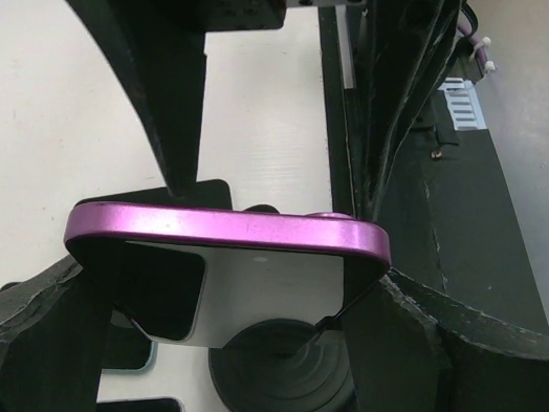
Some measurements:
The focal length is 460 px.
| farther from camera (the spot at pixel <314, 234> vs the spot at pixel <246, 365>) | The spot at pixel <246, 365>. |
| nearer the camera, the spot at pixel <257, 158> or the spot at pixel <348, 246> | The spot at pixel <348, 246>. |
| Distance (the spot at pixel <176, 56>, the spot at pixel <257, 158>) | 26 cm. |
| the spot at pixel <176, 56> vs the spot at pixel <67, 319> farther | The spot at pixel <176, 56>. |
| camera-to-spot at pixel <174, 53> distance | 18 cm. |
| real distance the spot at pixel <246, 365> to the spot at pixel <348, 246> | 27 cm. |
| direct distance the spot at pixel <314, 234>–the spot at pixel <67, 319> | 6 cm. |
